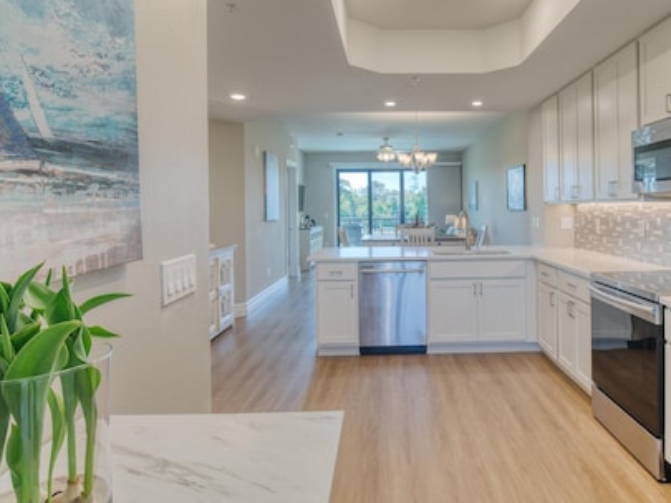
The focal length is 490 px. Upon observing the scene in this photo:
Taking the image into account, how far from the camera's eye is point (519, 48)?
343 cm

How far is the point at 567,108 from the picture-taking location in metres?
3.99

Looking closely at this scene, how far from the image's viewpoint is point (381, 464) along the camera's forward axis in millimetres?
2602

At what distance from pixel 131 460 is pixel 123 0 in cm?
99

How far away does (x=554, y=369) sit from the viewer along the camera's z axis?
3752 millimetres

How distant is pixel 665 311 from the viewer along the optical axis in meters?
2.11

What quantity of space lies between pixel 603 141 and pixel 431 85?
1.52m

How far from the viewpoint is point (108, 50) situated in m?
1.13

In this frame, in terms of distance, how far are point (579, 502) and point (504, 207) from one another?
512cm

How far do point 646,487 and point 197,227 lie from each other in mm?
2271

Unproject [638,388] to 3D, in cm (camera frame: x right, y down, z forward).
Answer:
(153, 69, 235)

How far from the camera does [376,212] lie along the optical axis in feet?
38.8

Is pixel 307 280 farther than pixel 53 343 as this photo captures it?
Yes

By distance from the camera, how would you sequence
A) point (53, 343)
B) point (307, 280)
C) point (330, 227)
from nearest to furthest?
point (53, 343), point (307, 280), point (330, 227)

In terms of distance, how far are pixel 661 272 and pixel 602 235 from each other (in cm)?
123

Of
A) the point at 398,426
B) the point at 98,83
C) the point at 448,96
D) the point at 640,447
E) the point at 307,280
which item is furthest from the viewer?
the point at 307,280

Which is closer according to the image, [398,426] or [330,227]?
[398,426]

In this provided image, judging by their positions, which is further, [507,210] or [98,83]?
[507,210]

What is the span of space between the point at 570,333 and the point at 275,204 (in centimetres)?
501

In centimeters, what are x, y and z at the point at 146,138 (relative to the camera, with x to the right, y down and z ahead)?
(-47, -30, 132)

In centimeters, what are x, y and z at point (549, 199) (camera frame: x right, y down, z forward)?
(209, -51, 454)

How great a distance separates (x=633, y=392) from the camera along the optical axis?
94.4 inches

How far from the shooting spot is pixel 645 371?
2.28 meters
